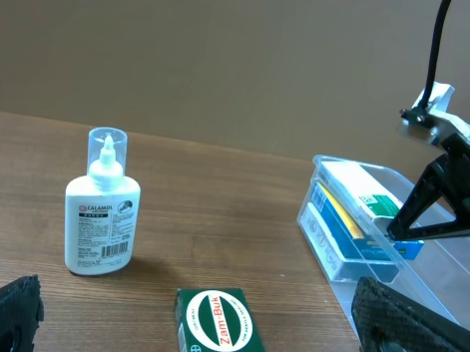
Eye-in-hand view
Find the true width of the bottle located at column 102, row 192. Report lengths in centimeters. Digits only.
6.0
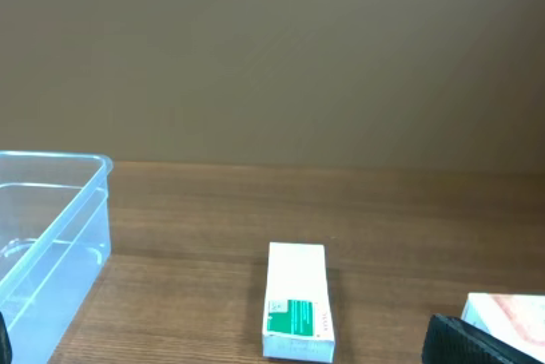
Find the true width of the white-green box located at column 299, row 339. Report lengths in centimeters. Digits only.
5.0
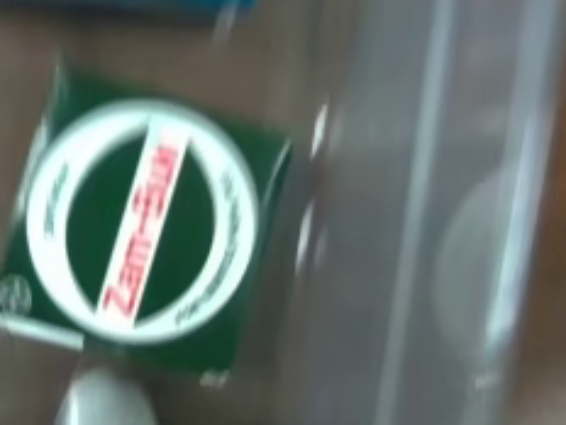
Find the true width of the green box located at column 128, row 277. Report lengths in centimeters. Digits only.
6.0
